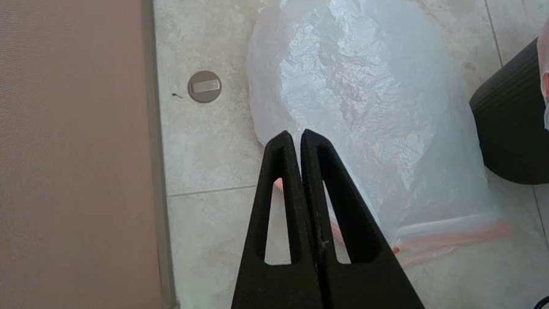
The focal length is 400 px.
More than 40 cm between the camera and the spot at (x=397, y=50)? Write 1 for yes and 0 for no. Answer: 1
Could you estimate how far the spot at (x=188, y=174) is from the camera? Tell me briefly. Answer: About 65.9 cm.
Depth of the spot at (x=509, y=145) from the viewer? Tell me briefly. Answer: Roughly 60.7 cm.
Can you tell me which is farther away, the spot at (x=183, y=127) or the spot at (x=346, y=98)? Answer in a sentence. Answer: The spot at (x=183, y=127) is the more distant one.
